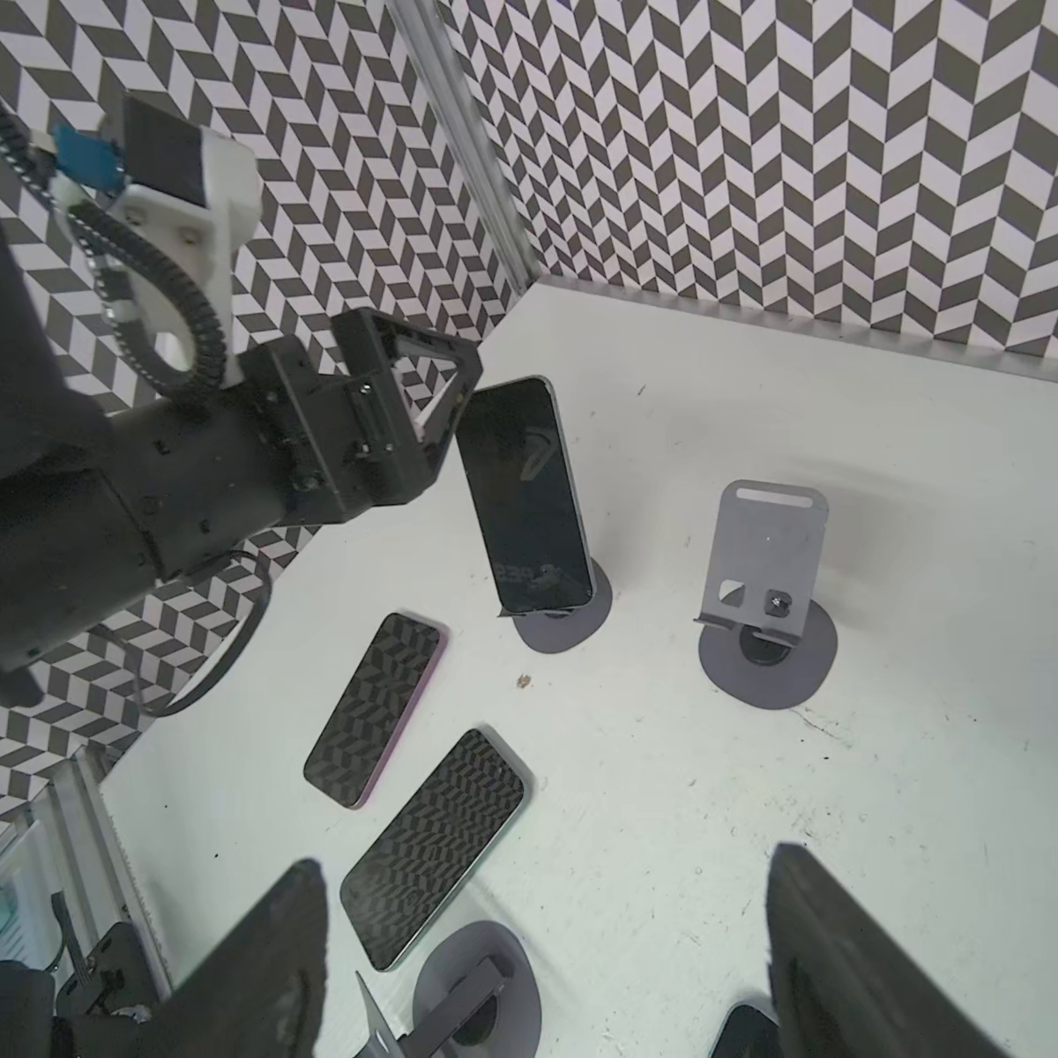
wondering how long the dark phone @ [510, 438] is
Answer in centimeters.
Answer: 14.8
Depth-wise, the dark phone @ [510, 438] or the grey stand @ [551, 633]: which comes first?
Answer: dark phone
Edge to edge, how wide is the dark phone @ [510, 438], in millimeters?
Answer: 68
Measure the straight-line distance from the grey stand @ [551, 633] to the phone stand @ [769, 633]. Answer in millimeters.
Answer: 177
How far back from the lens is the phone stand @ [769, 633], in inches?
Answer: 13.1
